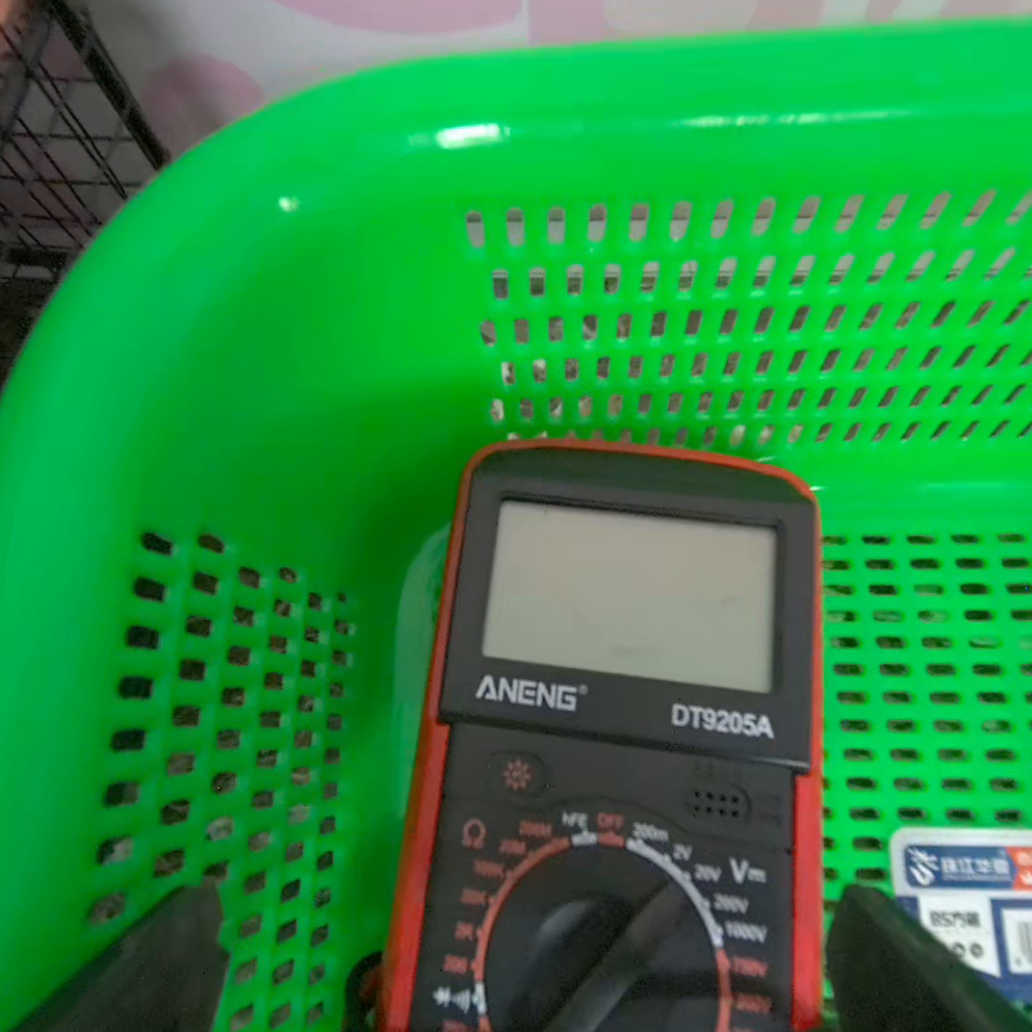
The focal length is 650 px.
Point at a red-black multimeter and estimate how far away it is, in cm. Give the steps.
Pixel: (608, 903)
Endpoints: (416, 771), (819, 793)
Size in pixels = sqrt((819 - 416)**2 + (793 - 771)**2) = 404 px
Physical size ~ 8.1 cm
Depth = focal length * physical size / size in pixels = 650 * 8.1 / 404 = 13.0 cm
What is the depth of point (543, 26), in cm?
16.8
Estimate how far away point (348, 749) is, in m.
0.158
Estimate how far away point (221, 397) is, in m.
0.112
